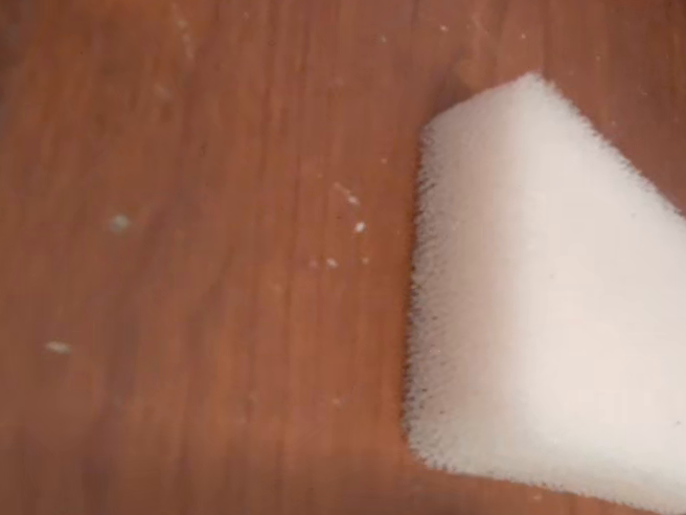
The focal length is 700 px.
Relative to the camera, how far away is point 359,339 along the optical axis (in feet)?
0.419

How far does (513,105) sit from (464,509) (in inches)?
2.93

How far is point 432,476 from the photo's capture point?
129mm

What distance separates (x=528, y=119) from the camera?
0.448 ft

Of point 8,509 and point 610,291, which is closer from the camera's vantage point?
point 8,509

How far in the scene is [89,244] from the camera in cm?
10.6

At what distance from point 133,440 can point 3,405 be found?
0.014 meters

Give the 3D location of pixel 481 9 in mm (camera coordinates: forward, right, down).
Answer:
(182, 36, -58)

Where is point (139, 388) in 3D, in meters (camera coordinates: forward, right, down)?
(0.104, -0.024, 0.017)

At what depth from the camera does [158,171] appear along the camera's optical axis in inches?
4.51

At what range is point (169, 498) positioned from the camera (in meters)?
0.101

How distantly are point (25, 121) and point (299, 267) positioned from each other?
0.129ft

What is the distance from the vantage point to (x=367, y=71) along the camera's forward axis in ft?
0.487

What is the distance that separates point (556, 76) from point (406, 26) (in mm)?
60

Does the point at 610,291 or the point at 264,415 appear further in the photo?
the point at 610,291

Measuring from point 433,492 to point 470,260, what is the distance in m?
0.040

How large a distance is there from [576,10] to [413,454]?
152mm

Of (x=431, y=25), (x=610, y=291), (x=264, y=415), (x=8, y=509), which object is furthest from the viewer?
(x=431, y=25)

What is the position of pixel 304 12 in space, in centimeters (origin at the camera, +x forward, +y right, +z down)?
(14.2, -0.4, -4.1)

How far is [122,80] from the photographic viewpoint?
11.6 centimetres

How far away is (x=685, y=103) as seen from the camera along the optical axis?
0.857 feet

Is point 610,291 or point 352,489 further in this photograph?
point 610,291

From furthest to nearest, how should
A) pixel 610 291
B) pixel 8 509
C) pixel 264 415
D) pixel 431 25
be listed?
1. pixel 431 25
2. pixel 610 291
3. pixel 264 415
4. pixel 8 509
